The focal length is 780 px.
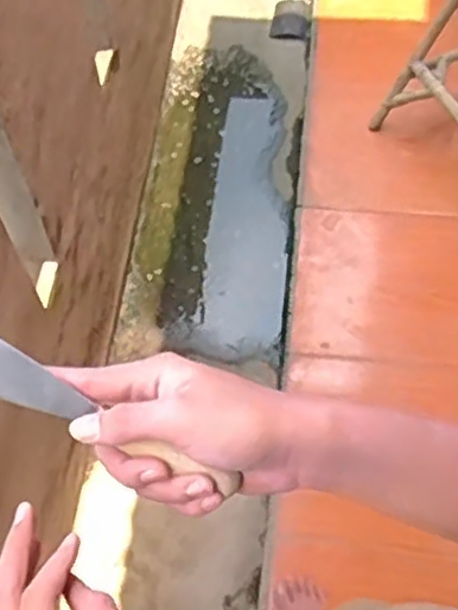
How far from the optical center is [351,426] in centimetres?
42.9

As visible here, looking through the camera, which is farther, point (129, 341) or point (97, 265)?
point (129, 341)

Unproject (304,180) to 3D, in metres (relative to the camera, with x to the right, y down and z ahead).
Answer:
(0.189, -0.312, 1.964)

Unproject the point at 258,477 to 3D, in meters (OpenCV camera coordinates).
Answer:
(0.016, 0.098, 0.446)

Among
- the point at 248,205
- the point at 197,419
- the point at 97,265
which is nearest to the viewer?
the point at 197,419

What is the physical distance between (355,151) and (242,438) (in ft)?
5.590

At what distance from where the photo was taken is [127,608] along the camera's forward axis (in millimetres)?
1500

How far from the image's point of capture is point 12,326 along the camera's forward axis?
1.117 metres

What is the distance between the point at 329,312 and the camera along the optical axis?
177.3cm

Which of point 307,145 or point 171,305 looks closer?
point 171,305

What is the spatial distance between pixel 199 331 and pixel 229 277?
0.546ft

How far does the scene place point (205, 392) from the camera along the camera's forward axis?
426 millimetres

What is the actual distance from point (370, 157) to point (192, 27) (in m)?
0.631

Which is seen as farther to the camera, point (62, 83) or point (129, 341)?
point (129, 341)

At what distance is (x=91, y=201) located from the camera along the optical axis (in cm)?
145.9

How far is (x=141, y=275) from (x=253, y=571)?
711 mm

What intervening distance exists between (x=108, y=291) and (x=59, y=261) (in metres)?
0.377

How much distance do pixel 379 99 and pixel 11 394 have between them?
174.9cm

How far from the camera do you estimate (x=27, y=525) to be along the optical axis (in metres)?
0.454

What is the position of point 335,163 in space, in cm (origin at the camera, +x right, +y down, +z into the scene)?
(27.6, -36.9, 203.1)

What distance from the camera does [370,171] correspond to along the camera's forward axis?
2.033 meters

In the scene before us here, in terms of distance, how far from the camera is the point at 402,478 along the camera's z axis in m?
0.435

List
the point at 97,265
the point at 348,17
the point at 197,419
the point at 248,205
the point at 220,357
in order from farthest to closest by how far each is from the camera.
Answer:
the point at 348,17, the point at 248,205, the point at 220,357, the point at 97,265, the point at 197,419
